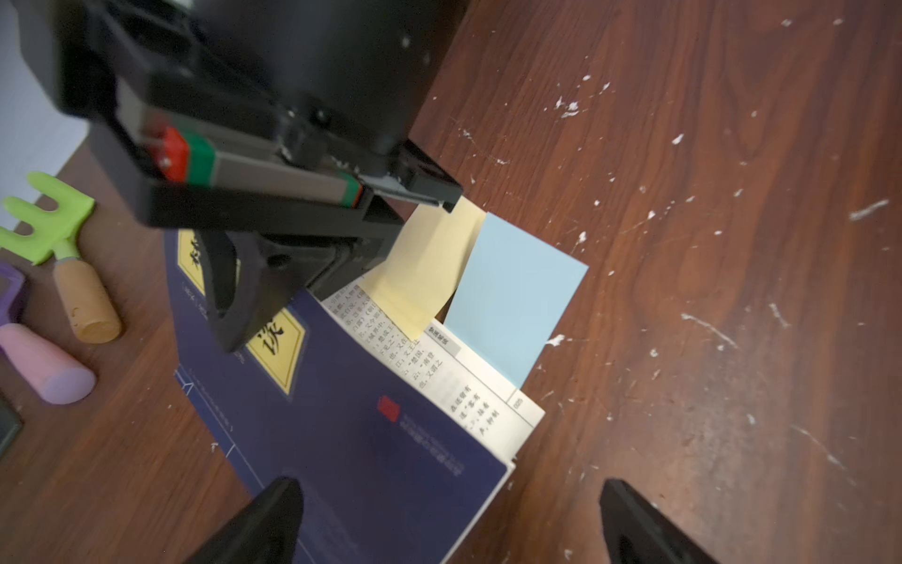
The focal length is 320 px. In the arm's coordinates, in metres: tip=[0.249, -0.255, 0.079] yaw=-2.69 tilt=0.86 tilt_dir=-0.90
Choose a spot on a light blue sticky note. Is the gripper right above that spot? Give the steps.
Light blue sticky note: pixel (521, 278)
Where the gripper would land: (455, 479)
Error right in the image: about 0.025 m
Error up in the image: about 0.077 m
Image right, in the arm's axes = (cos(yaw), sin(yaw)) = (cos(-2.69), sin(-2.69)) = (-0.900, -0.436)
Image up, in the arm's axes = (-sin(yaw), cos(yaw)) = (0.436, -0.900)
Move = error right * image right + error up * image up = 0.025 * (-0.900, -0.436) + 0.077 * (0.436, -0.900) = (0.011, -0.080) m
New position = tip + move = (0.249, -0.255) + (0.011, -0.080) = (0.260, -0.335) m
Distance to move = sqrt(0.011^2 + (-0.080)^2) = 0.081 m
Lined up (within 0.02 m)? 0.081 >= 0.02, so no
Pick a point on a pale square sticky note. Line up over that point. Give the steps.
Pale square sticky note: pixel (411, 285)
Where the gripper would land: (455, 479)
Error right in the image: about -0.040 m
Error up in the image: about 0.089 m
Image right, in the arm's axes = (cos(yaw), sin(yaw)) = (cos(-2.69), sin(-2.69)) = (-0.900, -0.436)
Image up, in the arm's axes = (-sin(yaw), cos(yaw)) = (0.436, -0.900)
Move = error right * image right + error up * image up = -0.040 * (-0.900, -0.436) + 0.089 * (0.436, -0.900) = (0.075, -0.063) m
New position = tip + move = (0.249, -0.255) + (0.075, -0.063) = (0.324, -0.318) m
Distance to move = sqrt(0.075^2 + (-0.063)^2) = 0.098 m
Already lined up (within 0.02 m)? 0.098 >= 0.02, so no
